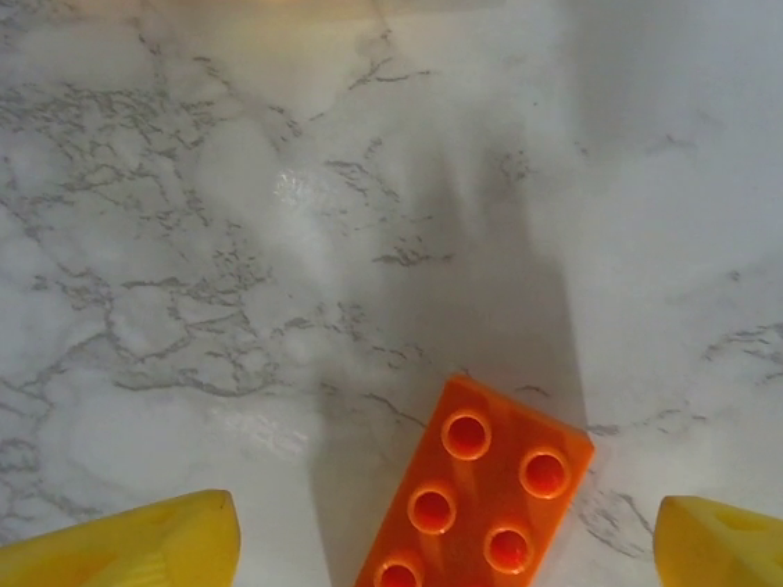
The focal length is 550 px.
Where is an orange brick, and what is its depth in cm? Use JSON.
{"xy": [492, 480], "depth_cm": 10.4}
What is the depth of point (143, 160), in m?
0.126
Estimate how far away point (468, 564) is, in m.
0.104
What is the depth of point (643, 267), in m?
0.111
